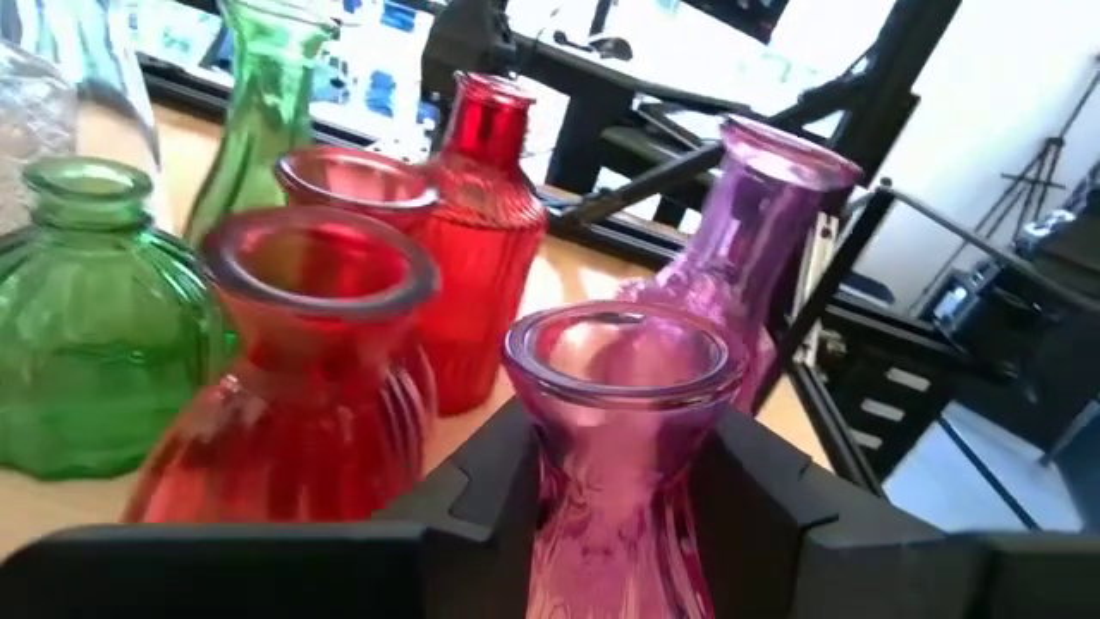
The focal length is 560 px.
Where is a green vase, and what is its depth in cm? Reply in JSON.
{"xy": [112, 332], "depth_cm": 15.0}
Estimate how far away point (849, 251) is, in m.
0.244
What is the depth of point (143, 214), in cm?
15.7
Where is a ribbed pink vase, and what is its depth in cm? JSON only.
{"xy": [624, 368], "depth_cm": 10.2}
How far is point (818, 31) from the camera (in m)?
2.501
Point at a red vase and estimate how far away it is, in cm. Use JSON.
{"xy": [483, 232], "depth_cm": 19.2}
